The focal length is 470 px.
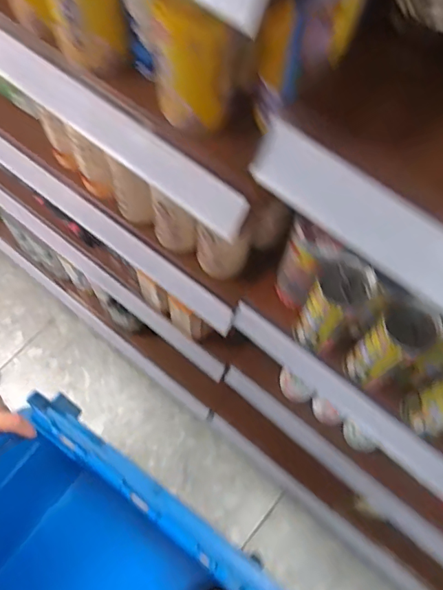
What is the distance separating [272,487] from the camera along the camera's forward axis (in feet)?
3.754

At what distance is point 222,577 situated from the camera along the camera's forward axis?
454 millimetres

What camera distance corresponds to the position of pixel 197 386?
117.1 centimetres

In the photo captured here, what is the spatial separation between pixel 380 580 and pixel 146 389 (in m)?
0.721

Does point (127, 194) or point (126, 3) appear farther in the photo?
point (127, 194)

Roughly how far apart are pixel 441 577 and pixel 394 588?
0.133 meters

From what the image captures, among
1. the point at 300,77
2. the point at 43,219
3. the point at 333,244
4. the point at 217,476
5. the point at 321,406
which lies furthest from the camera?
the point at 217,476

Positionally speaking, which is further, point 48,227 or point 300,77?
point 48,227

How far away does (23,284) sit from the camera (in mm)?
1347

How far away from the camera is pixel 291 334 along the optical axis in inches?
21.57

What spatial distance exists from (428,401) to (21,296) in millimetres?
1178

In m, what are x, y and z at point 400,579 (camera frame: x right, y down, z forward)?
(0.403, 0.643, 1.028)

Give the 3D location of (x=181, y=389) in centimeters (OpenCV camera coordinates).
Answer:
(-10.2, 24.3, 118.2)

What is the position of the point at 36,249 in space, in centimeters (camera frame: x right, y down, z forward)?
(-44.7, -10.7, 114.6)

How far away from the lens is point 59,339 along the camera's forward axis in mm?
1302

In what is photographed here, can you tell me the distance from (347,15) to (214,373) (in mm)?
666

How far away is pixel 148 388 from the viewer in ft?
4.050

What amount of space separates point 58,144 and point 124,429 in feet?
2.654

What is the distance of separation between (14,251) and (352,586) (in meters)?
1.195

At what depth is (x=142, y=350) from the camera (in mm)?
1236

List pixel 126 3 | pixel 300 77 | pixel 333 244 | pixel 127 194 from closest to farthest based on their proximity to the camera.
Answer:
pixel 300 77, pixel 126 3, pixel 333 244, pixel 127 194

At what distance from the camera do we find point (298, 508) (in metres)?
1.122

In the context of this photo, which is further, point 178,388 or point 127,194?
point 178,388
